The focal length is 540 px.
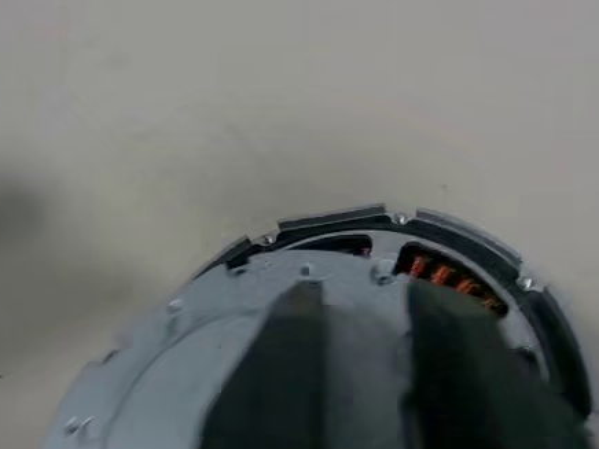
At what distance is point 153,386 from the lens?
0.097 metres

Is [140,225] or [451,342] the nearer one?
[451,342]

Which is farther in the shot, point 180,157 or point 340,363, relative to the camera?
point 180,157

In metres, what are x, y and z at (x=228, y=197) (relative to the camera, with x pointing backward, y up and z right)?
(-0.173, 0.009, -0.022)

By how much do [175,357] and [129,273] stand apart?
0.237 feet

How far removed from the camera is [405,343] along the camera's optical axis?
0.285 ft

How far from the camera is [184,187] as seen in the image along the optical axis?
182mm

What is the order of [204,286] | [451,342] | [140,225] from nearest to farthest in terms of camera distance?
1. [451,342]
2. [204,286]
3. [140,225]

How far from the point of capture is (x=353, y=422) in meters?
0.079

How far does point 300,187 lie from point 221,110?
57 millimetres

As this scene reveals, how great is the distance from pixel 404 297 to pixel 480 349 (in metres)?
0.023

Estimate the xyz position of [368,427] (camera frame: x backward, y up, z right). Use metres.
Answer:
(-0.079, -0.030, 0.010)

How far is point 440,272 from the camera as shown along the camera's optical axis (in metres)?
0.121

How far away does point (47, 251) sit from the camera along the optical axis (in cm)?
18.1

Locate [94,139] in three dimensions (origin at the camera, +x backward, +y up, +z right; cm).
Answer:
(-21.3, 3.3, -8.0)

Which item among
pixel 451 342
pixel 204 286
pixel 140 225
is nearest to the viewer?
pixel 451 342

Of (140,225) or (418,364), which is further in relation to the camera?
(140,225)

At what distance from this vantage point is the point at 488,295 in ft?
0.378

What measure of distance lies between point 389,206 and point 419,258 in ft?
0.081

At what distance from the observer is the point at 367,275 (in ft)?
0.333

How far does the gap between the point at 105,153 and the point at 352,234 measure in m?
0.117

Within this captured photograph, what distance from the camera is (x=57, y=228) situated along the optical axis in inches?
7.37

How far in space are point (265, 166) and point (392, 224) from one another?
55 millimetres
